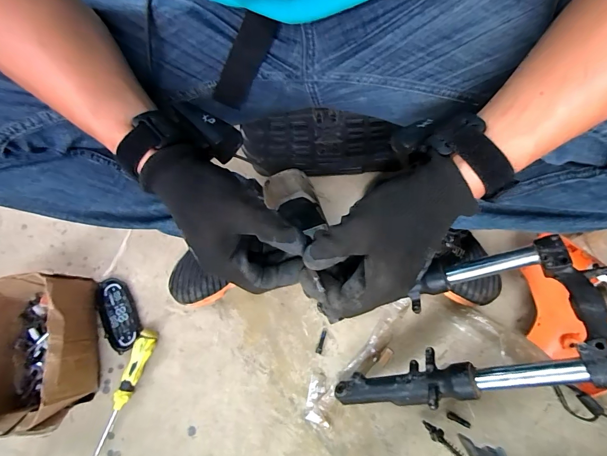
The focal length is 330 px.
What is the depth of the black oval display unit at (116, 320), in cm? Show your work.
Opposite edges: (107, 278), (128, 351)
Actual span ≈ 13.2 cm
Apparent span = sqrt((128 - 107)^2 + (351 - 278)^2) = 76 px
Distance = focal length * actual span / apparent span = 330 * 13.2 / 76 = 57.3 cm
